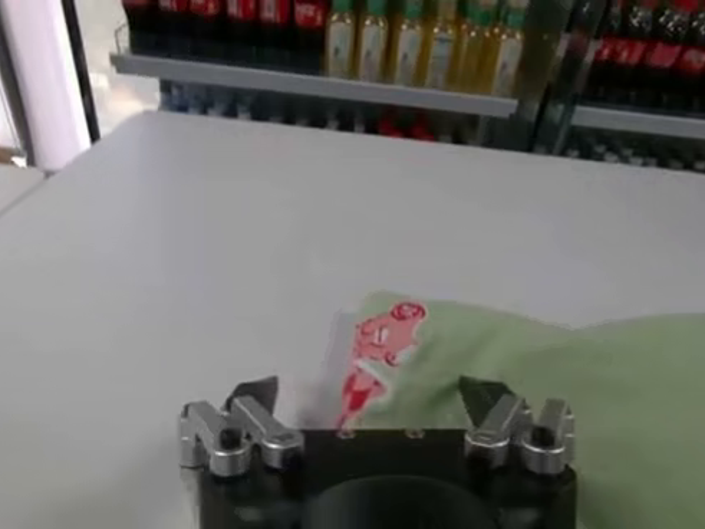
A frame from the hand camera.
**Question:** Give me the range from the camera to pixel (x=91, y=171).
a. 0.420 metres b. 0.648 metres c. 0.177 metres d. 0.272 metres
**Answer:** a.

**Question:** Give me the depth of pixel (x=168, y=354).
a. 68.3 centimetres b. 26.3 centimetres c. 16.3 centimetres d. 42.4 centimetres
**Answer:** b.

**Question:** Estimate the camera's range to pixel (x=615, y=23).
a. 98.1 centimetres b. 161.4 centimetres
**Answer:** a.

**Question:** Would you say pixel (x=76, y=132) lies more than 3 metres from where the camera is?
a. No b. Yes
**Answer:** a.

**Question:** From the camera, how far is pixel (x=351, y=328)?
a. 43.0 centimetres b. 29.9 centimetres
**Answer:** b.

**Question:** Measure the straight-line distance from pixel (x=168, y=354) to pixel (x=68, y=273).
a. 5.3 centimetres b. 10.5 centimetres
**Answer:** b.

